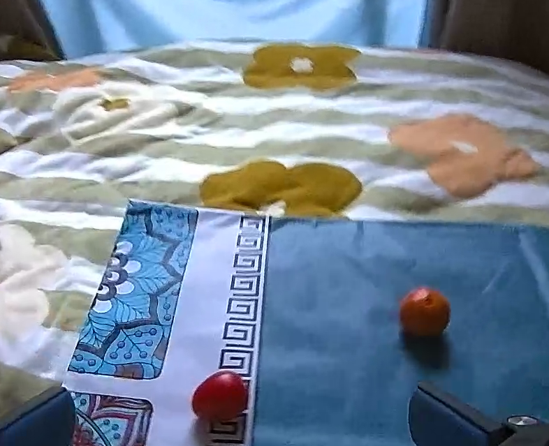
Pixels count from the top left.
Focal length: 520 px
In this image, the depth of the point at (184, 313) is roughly 370 millimeters.
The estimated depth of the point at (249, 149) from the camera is 930 millimeters.
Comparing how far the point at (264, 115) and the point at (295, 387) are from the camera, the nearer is the point at (295, 387).
